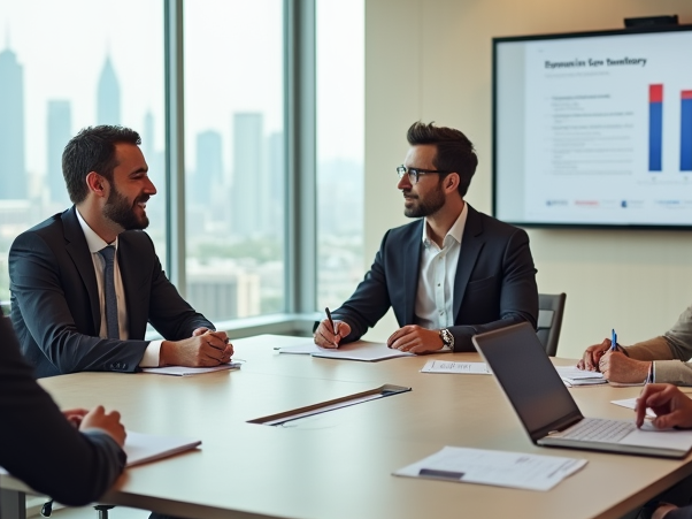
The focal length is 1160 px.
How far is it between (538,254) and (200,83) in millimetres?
2162

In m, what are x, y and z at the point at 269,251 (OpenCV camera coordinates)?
(-0.48, -0.05, 7.29)

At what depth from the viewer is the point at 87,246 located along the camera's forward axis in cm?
381

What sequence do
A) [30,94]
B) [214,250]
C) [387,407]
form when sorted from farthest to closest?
[214,250]
[30,94]
[387,407]

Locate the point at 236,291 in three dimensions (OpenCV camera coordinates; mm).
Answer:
(-661, 194, 7004)

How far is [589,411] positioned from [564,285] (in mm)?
3365

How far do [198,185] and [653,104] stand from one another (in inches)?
102

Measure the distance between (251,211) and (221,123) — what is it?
0.59 metres

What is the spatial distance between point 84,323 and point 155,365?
0.34 meters

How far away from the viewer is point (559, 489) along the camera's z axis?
6.83ft

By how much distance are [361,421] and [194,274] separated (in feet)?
13.3

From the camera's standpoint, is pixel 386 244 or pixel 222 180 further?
pixel 222 180

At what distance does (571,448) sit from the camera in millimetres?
2444

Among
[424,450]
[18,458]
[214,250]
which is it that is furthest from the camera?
[214,250]

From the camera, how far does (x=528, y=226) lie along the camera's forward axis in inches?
243

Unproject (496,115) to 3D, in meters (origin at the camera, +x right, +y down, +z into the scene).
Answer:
(0.80, -0.77, 6.20)

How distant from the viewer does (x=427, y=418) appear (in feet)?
9.15

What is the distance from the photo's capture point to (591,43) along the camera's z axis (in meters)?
5.91

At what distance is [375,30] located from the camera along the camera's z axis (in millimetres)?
6738

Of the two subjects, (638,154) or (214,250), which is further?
(214,250)

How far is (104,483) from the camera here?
1986 mm

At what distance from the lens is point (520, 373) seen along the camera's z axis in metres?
2.53

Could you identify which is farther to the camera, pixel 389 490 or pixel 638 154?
pixel 638 154
